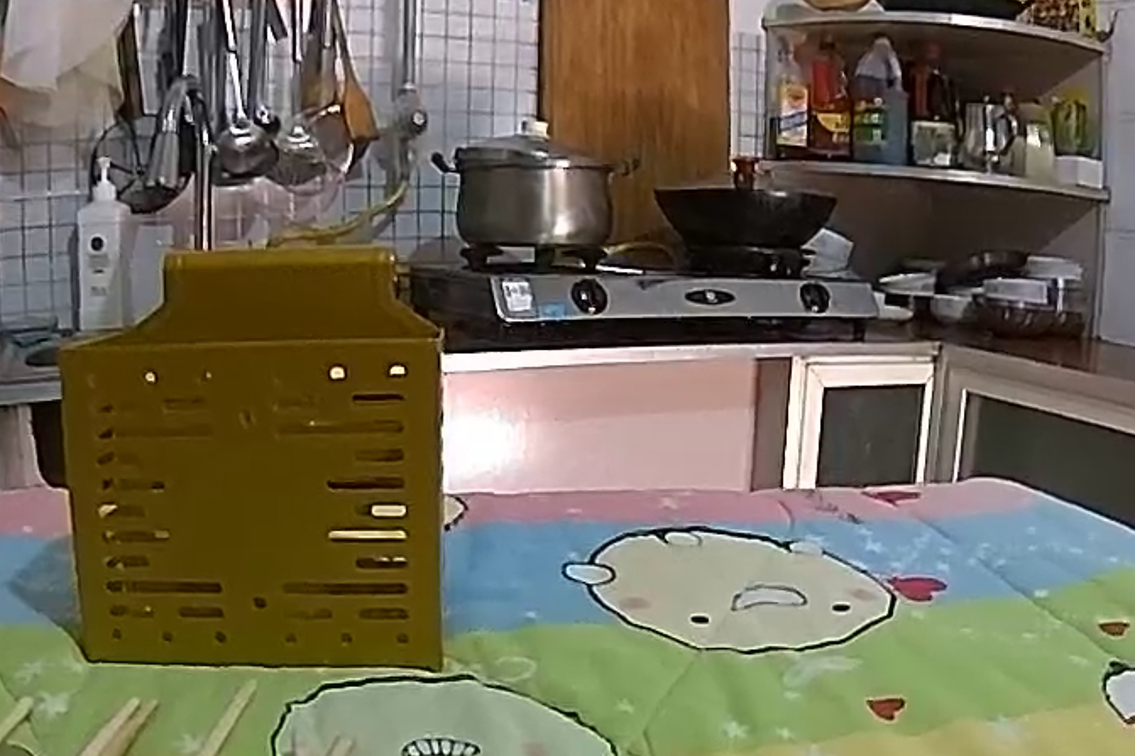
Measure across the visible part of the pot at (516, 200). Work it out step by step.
Real size ≈ 23.4 cm
Opposite edges: (457, 194), (610, 202)
Size in the image = √((610 − 457)² + (202 − 194)²) = 153 px
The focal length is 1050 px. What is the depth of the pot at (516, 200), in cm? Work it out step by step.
Distance from the camera = focal length × real size ÷ size in the image = 1050 × 23.4 ÷ 153 = 160.6 cm
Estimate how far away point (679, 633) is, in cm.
43.0
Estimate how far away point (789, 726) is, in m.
0.350
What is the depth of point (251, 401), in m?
0.384
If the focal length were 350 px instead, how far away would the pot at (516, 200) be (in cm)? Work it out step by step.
Distance from the camera = focal length × real size ÷ size in the image = 350 × 23.4 ÷ 153 = 53.5 cm
